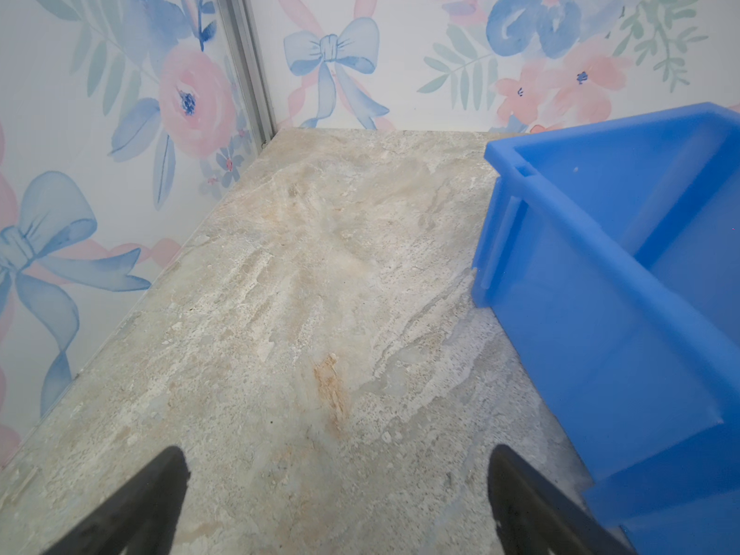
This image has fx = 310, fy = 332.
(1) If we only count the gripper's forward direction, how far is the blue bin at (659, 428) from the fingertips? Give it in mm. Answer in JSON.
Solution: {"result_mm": 23}
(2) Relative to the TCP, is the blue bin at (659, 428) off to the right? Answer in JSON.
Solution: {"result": true}
